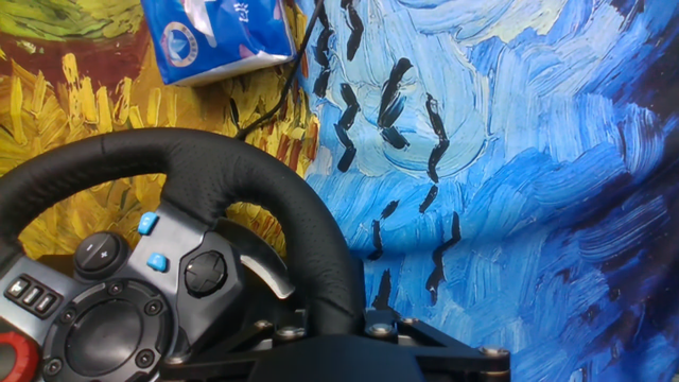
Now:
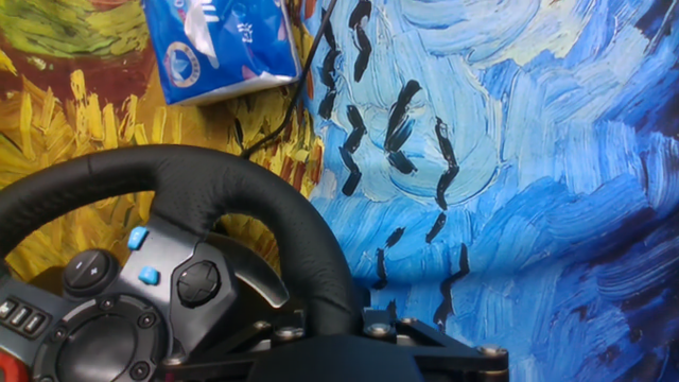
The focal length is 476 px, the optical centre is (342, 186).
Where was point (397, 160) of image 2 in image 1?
[390, 136]
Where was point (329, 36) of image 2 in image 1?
[322, 16]
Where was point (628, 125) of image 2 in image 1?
[606, 97]
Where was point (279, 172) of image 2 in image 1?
[276, 150]
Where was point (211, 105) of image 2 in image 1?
[206, 86]
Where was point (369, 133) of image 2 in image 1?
[363, 110]
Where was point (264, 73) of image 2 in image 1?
[261, 52]
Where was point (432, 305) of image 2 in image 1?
[424, 272]
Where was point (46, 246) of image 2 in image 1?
[40, 231]
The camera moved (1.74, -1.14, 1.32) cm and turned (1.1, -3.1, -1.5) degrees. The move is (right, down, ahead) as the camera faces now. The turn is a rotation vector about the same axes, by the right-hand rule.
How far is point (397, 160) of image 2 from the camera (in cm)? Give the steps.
Match in image 1: (390, 136)
Lens distortion: small
Corrected for the turn = (390, 136) rotated by (-1.1, 3.1, 1.5) degrees = (417, 147)
Shift in x = 417 - 397 = 20 px
Pixels from centre = 417 - 342 = 75 px
Depth = (focal length * move right - pixels from centre * move ahead) / shift = (476 * 1.74 - 75 * 1.32) / 20 = (828.24 - 99) / 20 = 729.24 / 20 = 36.5 cm
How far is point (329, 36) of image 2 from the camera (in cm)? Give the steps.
Match in image 1: (322, 16)
Lens distortion: small
Corrected for the turn = (322, 16) rotated by (-1.1, 3.1, 1.5) degrees = (352, 26)
Shift in x = 352 - 329 = 23 px
Pixels from centre = 352 - 342 = 10 px
Depth = (focal length * move right - pixels from centre * move ahead) / shift = (476 * 1.74 - 10 * 1.32) / 23 = (828.24 - 13.2) / 23 = 815.04 / 23 = 35.4 cm
